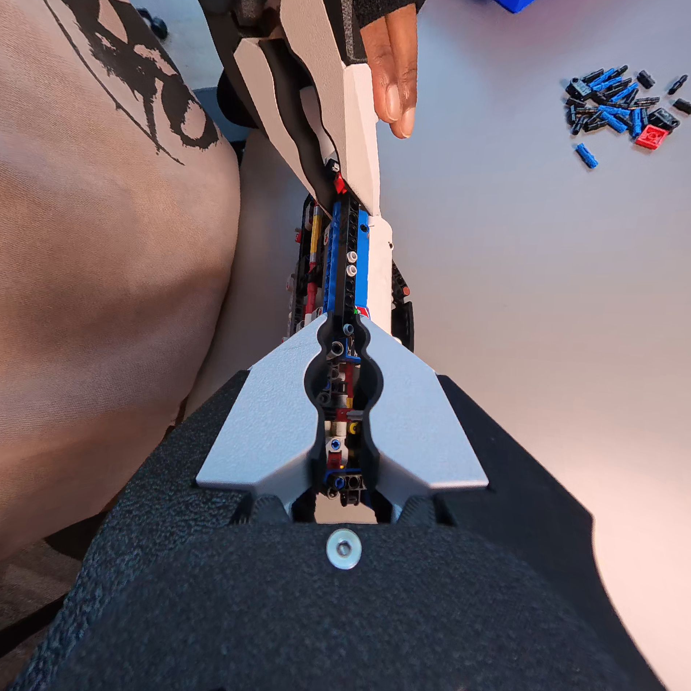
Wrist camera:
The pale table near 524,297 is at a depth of 9.5 inches.
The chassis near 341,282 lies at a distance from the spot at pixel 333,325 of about 0.9 inches.
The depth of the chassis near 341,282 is 5.9 inches.
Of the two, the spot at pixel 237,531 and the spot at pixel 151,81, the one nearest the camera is the spot at pixel 237,531.
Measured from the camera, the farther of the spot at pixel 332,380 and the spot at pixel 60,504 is the spot at pixel 60,504.
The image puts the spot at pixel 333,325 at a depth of 5.6 inches.
